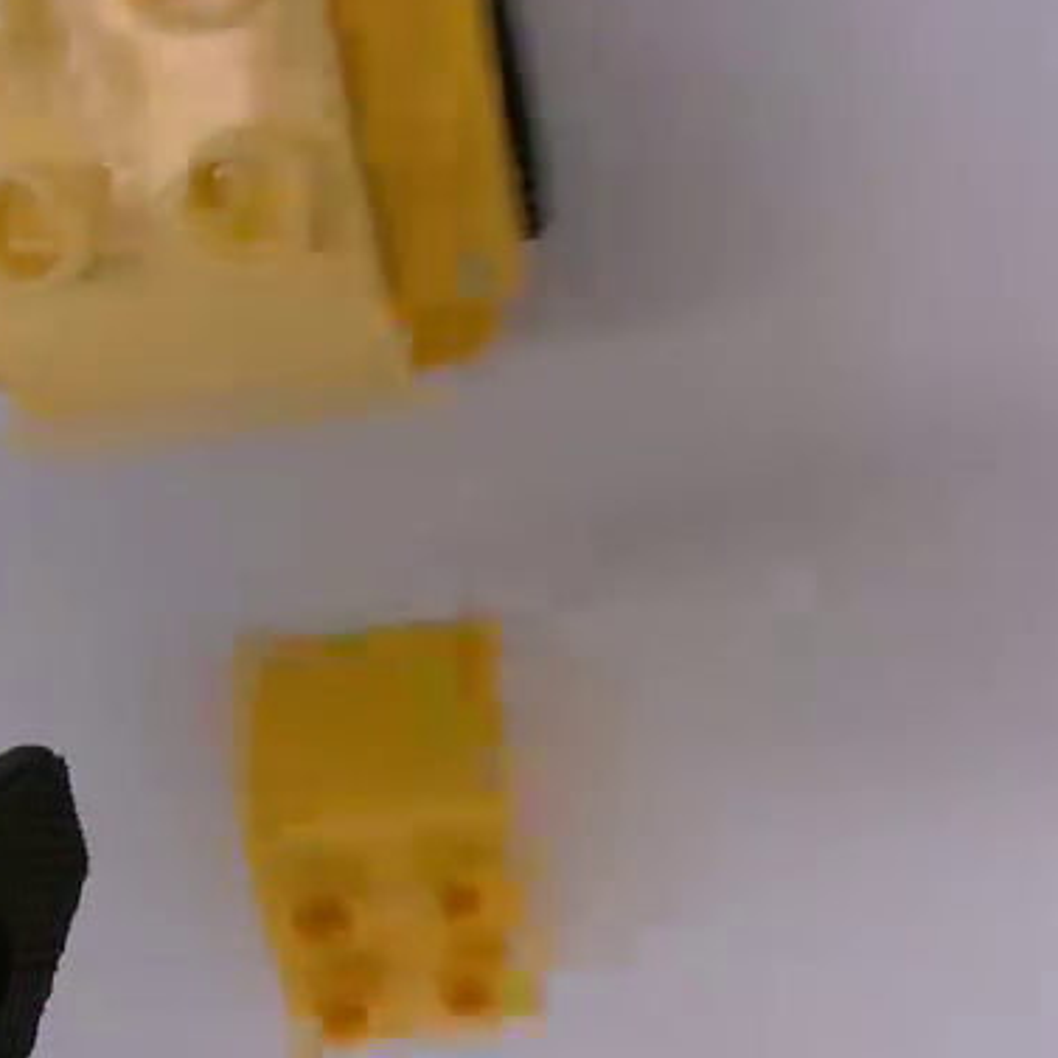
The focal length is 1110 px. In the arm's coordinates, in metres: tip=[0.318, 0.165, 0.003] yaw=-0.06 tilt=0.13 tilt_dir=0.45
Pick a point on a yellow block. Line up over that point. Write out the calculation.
Yellow block: at (377, 837)
Going straight down, the gripper lands at: (566, 568)
Gap right in the image ≈ -0.022 m
Gap up in the image ≈ -0.017 m
Image right, in the arm's axes = (cos(yaw), sin(yaw)) = (cos(-0.06), sin(-0.06)) = (0.998, -0.060)
Image up, in the arm's axes = (-sin(yaw), cos(yaw)) = (0.060, 0.998)
Move = gap right × image right + gap up × image up = -0.022 × (0.998, -0.060) + (-0.017) × (0.060, 0.998) = (-0.023, -0.016) m
Target = tip + move = (0.318, 0.165) + (-0.023, -0.016) = (0.295, 0.149) m
Distance to move = √((-0.023)² + (-0.016)²) = 0.028 m
Lined up to begin with (within 0.02 m)? 0.028 ≥ 0.02, so no
